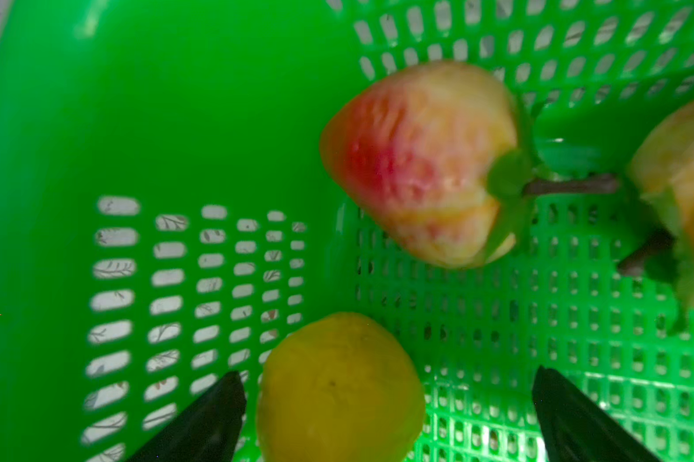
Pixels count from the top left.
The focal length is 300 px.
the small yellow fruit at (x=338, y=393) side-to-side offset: Left by 0.014 m
